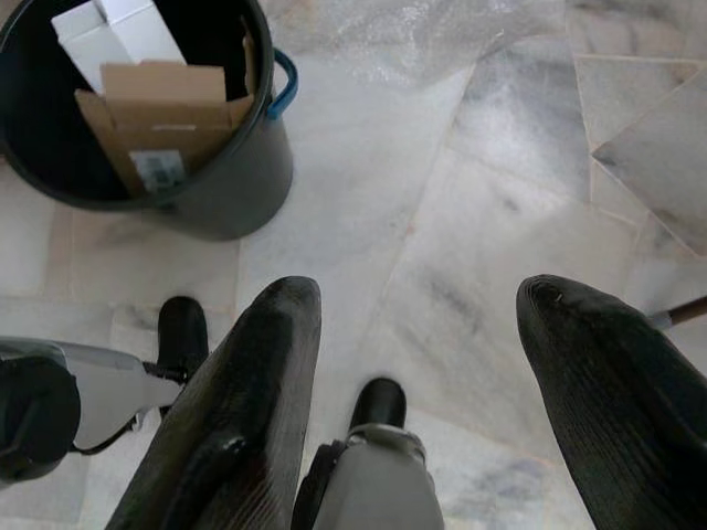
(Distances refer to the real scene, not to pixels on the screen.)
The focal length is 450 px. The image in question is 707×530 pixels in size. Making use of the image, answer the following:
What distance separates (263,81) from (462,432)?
52.2cm

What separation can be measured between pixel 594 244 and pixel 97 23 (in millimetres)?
706

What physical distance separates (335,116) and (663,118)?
0.512m

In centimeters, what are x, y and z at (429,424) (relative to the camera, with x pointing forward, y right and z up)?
(63.5, 11.0, -23.0)

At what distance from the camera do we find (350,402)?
2.113ft

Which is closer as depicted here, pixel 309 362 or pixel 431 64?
pixel 309 362

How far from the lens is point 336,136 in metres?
0.708

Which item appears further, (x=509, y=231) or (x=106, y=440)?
(x=509, y=231)

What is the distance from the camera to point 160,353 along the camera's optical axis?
1.992ft

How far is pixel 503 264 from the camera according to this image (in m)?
0.667

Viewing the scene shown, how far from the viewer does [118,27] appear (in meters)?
0.491

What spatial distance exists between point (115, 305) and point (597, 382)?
0.750 metres

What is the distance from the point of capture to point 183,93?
0.414m

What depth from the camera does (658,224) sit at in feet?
2.199

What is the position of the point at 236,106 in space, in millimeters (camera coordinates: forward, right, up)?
(434, -111, 151)

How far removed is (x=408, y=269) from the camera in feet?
2.200

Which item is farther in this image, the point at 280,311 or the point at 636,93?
the point at 636,93
